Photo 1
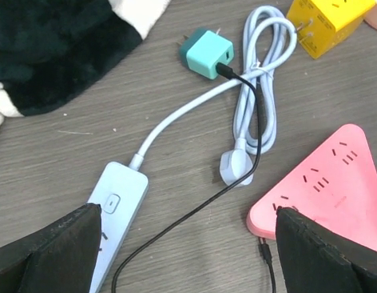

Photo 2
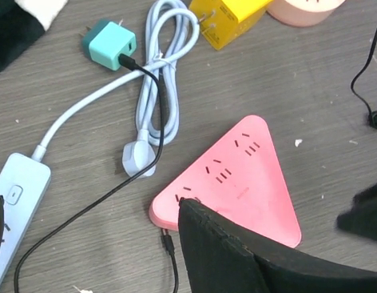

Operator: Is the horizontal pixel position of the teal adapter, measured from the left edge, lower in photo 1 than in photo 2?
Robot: no
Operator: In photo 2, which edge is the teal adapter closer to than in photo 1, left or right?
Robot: left
